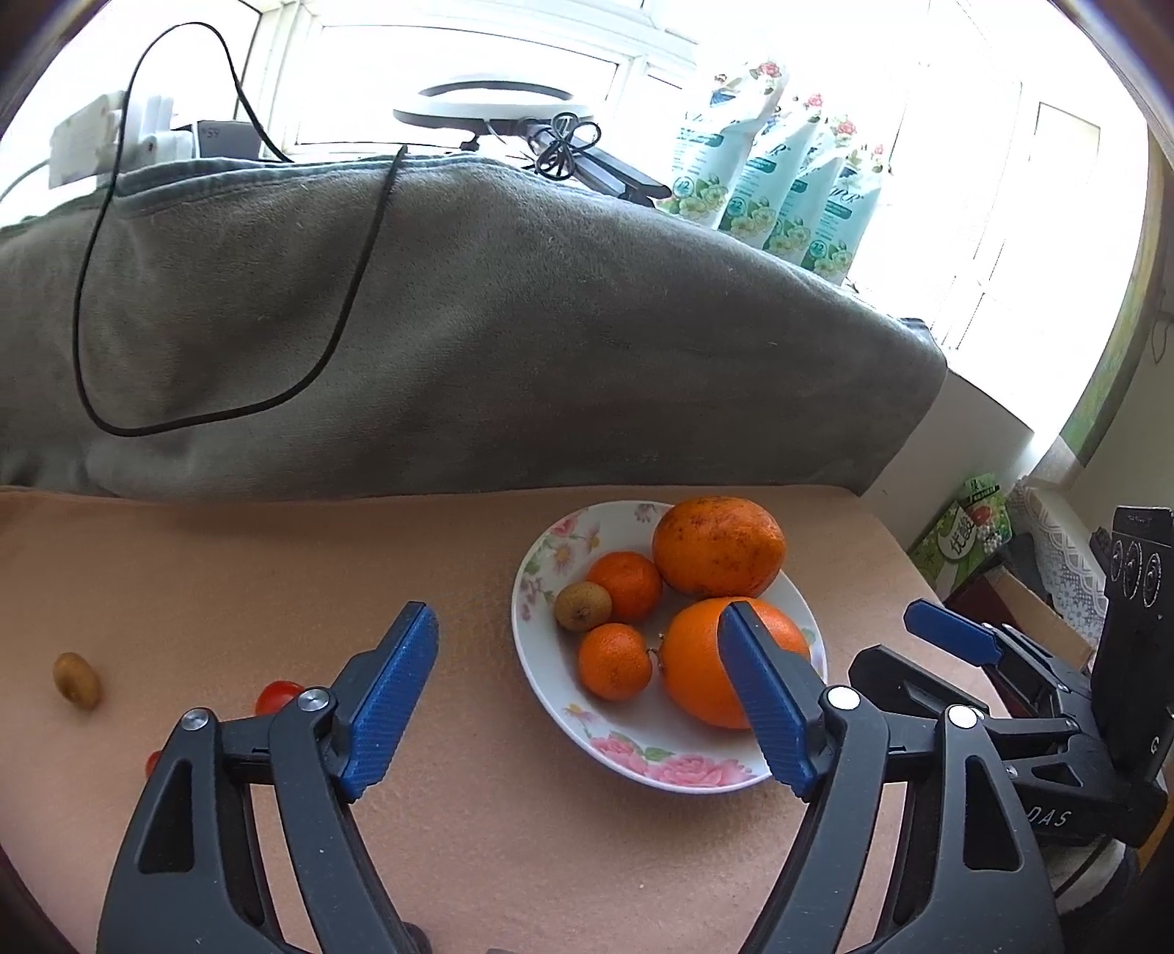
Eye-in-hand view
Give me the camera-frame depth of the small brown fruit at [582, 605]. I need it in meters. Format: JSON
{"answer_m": 0.205}

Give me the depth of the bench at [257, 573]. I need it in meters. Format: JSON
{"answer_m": 0.195}

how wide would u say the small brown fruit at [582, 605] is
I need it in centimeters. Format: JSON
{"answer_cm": 2.8}

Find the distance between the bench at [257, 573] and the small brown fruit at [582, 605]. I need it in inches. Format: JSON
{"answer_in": 6.9}

